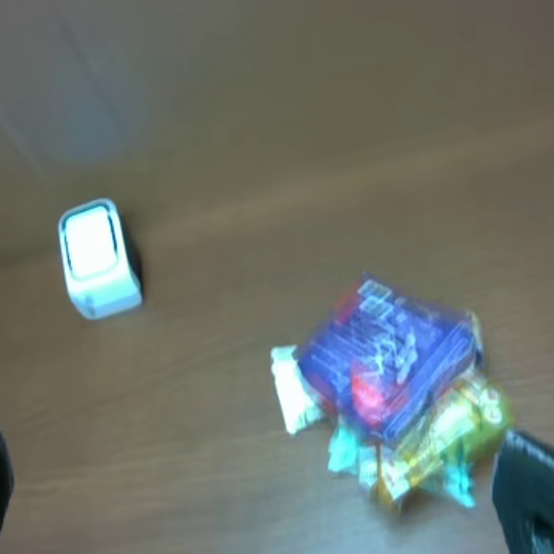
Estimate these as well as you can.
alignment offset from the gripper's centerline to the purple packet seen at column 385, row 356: 4.6 inches right and 6.9 inches down
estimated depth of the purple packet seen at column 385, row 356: 17.2 inches
